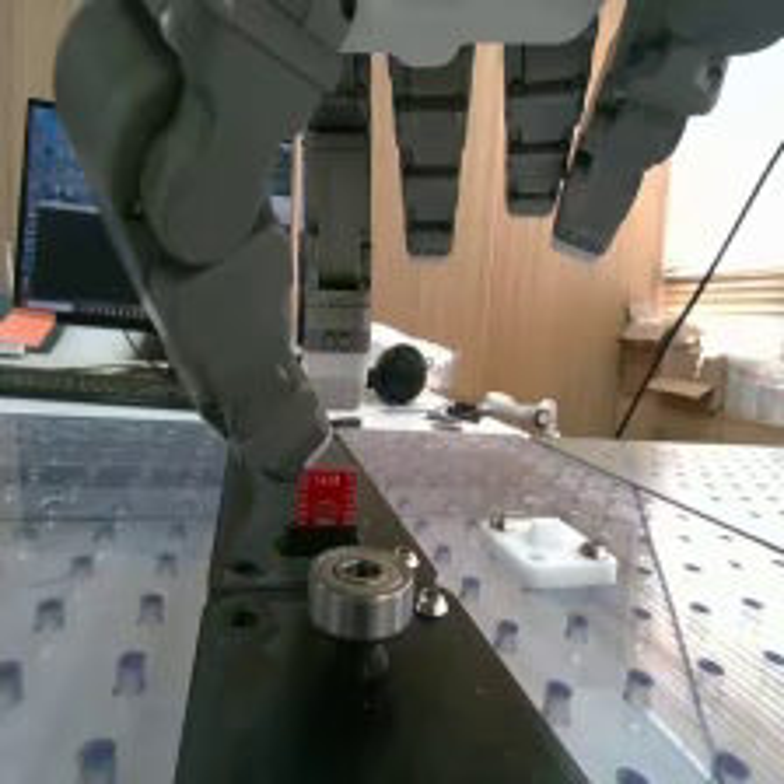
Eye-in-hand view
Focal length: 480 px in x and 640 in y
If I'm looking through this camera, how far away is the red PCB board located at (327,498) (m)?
~0.156 m
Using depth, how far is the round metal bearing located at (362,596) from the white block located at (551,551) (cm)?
~10.2 cm
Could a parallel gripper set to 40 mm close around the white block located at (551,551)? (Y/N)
Y
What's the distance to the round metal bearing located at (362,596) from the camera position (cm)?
~9.8 cm
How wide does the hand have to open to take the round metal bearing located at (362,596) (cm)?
~2.2 cm
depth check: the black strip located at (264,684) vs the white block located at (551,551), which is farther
The white block
